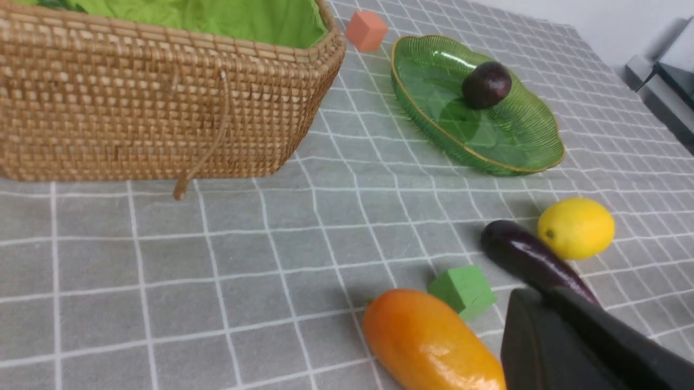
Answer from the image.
Where in the image do you see an eggplant, and how far from the camera (in m)? If something is missing from the image, reply "skip".

<528, 260>, 0.458 metres

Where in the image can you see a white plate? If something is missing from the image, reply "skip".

skip

